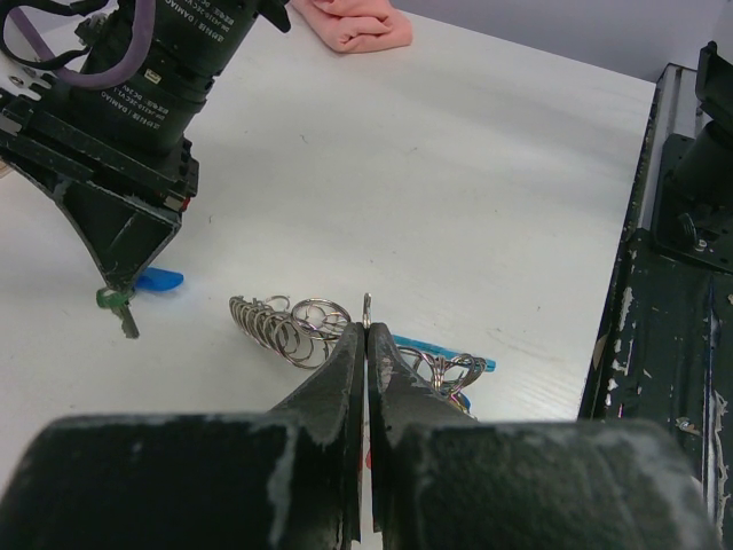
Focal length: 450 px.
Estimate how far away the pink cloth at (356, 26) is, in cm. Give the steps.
Real size ≈ 13.2 cm
Endpoints: (310, 26), (410, 26)
Apparent size = 410 - 310 = 100 px
Distance = focal length × real size / apparent size = 450 × 13.2 / 100 = 59.4 cm
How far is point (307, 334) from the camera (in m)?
0.283
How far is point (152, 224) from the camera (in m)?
0.265
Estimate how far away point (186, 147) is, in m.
0.294
